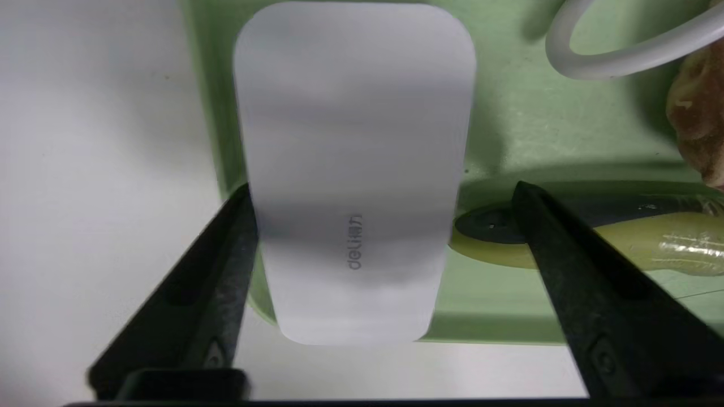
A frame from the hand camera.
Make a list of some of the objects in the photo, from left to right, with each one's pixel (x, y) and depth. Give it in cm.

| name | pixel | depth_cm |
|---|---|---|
| green plastic tray | [530, 122] | 12.4 |
| brown ginger root | [695, 106] | 9.9 |
| white cable | [707, 27] | 7.8 |

